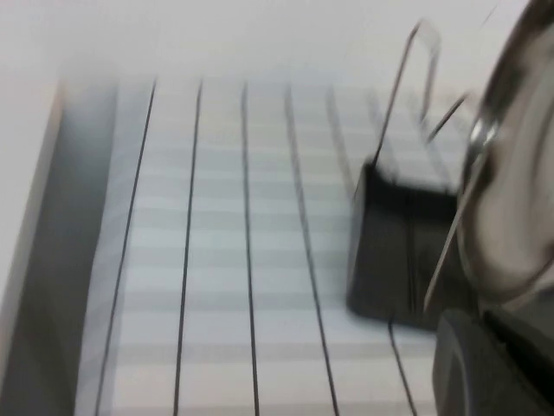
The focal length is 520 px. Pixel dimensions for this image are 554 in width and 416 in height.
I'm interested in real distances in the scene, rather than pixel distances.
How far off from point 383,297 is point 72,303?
26.74 inches

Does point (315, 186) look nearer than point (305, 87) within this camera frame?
Yes

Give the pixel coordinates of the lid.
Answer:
(512,198)

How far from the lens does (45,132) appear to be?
565mm

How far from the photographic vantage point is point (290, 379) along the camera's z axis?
357 mm

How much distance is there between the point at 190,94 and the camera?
2.051ft

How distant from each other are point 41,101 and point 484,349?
23.93 inches

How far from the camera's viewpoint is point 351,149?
0.570 metres

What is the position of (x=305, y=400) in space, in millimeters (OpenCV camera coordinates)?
(21, 122, 346)

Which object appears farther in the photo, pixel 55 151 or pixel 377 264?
pixel 55 151

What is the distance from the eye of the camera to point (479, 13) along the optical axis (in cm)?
60.6

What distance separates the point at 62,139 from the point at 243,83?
0.253 m

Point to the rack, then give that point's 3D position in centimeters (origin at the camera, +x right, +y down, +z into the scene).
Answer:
(395, 250), at (10.6, 3.1, 45.9)

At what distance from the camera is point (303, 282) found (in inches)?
16.65

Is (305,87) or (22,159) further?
(305,87)

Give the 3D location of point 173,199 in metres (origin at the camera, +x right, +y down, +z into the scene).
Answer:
(-0.093, -0.014, 0.484)

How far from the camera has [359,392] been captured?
35.4cm

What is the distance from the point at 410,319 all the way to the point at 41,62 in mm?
514

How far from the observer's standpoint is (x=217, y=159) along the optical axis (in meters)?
0.535
